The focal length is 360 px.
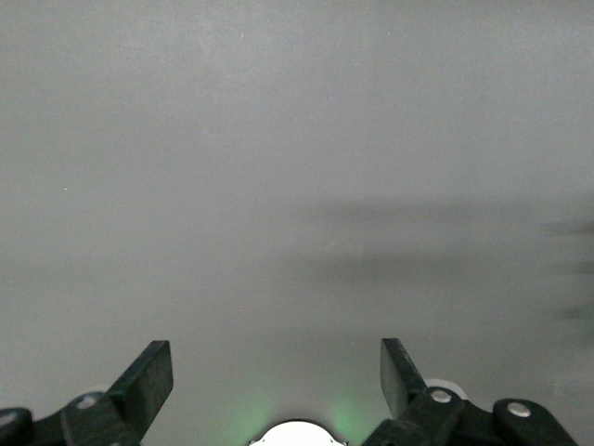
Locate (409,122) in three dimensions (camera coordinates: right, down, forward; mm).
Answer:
(151, -144, 492)

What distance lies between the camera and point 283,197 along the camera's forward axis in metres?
0.526

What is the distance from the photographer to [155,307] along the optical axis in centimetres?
58.3

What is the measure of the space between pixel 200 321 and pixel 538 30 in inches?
25.00

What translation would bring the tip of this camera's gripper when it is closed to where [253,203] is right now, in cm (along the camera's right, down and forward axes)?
(-5.7, -9.6, 36.5)

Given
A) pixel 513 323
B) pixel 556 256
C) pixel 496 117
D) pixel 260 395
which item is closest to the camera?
pixel 496 117

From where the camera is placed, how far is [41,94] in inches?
19.11

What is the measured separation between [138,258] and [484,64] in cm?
56.5

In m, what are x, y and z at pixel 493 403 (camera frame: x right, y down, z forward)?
(0.344, 0.314, 0.634)

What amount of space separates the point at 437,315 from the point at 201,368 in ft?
1.336

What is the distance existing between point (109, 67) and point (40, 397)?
1.908ft

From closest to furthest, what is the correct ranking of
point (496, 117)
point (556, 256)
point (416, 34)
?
point (416, 34) → point (496, 117) → point (556, 256)

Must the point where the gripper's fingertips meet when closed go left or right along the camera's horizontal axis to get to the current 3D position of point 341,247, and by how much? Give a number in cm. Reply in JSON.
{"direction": "right", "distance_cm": 7.3}

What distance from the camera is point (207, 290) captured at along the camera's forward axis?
572 mm

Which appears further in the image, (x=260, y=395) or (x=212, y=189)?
(x=260, y=395)

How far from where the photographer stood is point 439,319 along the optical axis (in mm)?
584

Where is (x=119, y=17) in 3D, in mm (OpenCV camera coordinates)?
(-231, -268, 456)

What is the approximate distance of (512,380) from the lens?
61.9 cm

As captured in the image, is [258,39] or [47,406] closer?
[258,39]

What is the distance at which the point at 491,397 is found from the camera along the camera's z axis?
631mm

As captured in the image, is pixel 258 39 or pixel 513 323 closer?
pixel 258 39

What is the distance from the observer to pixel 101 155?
51.0 centimetres

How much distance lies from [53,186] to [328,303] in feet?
1.474

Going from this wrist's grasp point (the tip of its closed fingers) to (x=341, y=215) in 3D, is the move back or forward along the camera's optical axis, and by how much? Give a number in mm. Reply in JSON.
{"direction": "forward", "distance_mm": 368}

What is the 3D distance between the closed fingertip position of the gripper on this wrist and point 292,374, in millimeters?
496

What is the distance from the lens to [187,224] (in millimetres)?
540

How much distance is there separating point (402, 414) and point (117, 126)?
0.526m
